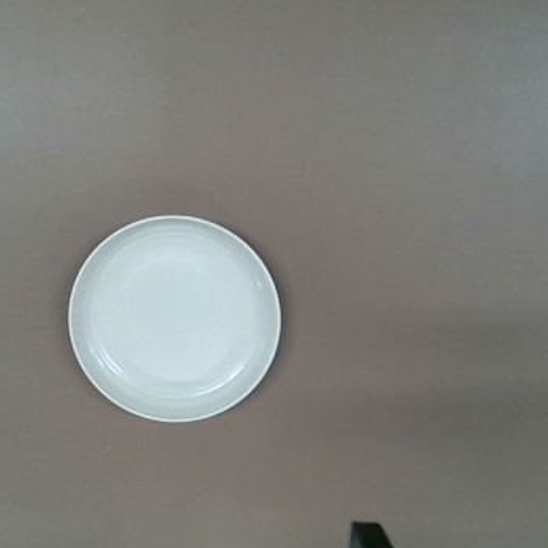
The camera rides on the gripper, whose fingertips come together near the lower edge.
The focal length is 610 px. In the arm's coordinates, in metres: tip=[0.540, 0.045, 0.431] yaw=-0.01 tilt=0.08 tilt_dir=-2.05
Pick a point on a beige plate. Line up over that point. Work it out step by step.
Beige plate: at (174, 319)
Where the gripper would land: (216, 291)
Gap right in the picture ~ -0.041 m
Gap up in the picture ~ -0.027 m
Picture right, in the arm's axes = (cos(yaw), sin(yaw)) = (cos(-0.01), sin(-0.01)) = (1.000, -0.010)
Picture up, in the arm's axes = (-sin(yaw), cos(yaw)) = (0.010, 1.000)
Move = gap right * picture right + gap up * picture up = -0.041 * (1.000, -0.010) + (-0.027) * (0.010, 1.000) = (-0.041, -0.027) m
New position = tip + move = (0.540, 0.045) + (-0.041, -0.027) = (0.499, 0.018) m
Distance to move = sqrt((-0.041)**2 + (-0.027)**2) = 0.049 m
Lined up already (within 0.02 m)? 0.049 >= 0.02, so no
